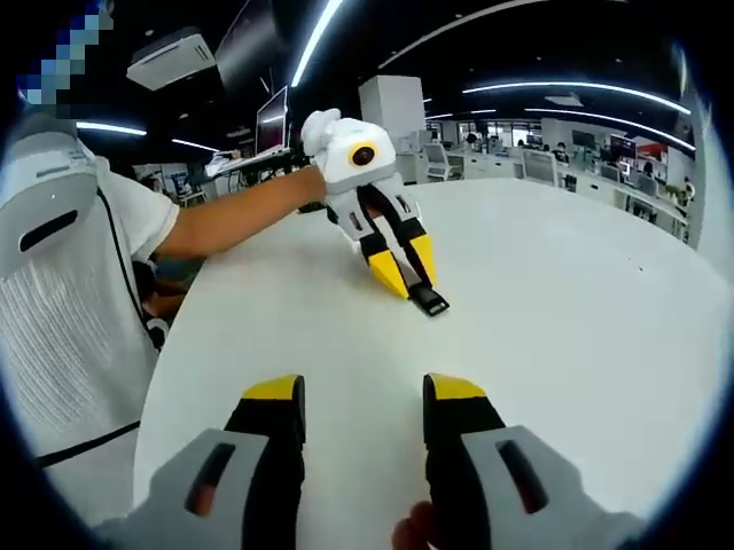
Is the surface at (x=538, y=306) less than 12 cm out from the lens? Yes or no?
no
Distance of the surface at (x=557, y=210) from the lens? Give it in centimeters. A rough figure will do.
about 42 cm
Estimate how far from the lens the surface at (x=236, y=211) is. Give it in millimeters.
about 314 mm
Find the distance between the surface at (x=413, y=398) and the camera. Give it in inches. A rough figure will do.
about 5 in
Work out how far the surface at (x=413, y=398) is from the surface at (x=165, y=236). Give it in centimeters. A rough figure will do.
about 38 cm
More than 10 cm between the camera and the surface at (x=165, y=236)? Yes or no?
yes
